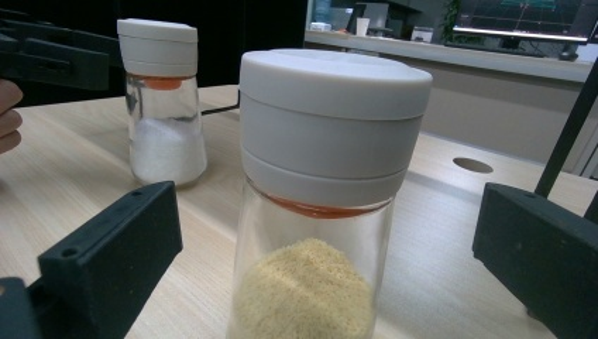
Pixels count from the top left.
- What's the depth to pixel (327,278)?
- 3.8 inches
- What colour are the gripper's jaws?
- The gripper's jaws are black.
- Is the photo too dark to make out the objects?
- No, the photo is bright enough to make out the objects clearly.
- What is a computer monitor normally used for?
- It is normally used for displaying images and information from a computer.
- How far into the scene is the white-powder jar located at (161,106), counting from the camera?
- 10.0 inches
